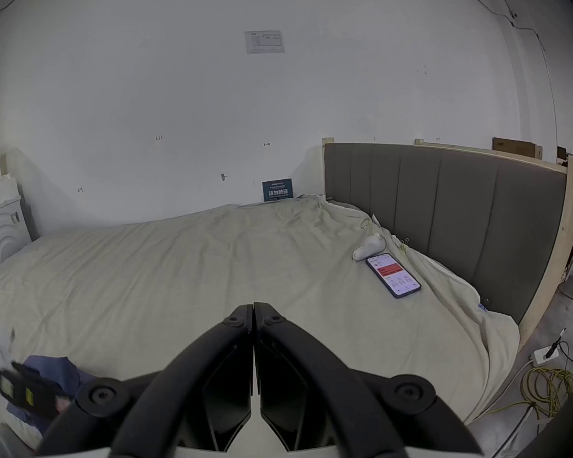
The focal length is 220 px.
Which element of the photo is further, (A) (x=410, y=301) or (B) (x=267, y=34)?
(B) (x=267, y=34)

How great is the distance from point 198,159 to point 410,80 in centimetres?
161.5

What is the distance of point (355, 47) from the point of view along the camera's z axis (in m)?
1.040

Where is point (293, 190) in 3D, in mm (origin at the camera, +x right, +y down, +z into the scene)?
(47, -228, 1289)

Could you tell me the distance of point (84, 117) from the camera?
78.4 cm

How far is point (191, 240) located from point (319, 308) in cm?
55.9

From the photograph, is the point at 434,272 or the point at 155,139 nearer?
the point at 434,272

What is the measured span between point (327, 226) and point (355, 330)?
0.467 m

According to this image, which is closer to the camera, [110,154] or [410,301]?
[410,301]

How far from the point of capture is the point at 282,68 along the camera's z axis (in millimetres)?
1012

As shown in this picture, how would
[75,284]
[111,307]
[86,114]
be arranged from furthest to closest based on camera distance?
[86,114] → [75,284] → [111,307]

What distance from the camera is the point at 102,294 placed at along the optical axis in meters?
0.442

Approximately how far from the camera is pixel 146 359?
0.301 m

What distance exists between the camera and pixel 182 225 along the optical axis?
0.947m

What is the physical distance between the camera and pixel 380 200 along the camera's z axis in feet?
2.337

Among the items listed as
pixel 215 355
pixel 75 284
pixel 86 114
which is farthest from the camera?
pixel 86 114

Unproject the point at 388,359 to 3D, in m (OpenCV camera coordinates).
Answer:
(0.179, 0.222, 0.306)

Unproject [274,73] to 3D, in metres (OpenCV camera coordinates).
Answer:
(-0.045, -0.871, 1.012)

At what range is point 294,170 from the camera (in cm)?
124.6

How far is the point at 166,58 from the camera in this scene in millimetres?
819

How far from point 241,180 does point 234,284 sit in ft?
2.622

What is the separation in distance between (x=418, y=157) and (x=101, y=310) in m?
0.922

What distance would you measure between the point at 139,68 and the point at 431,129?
6.880 ft
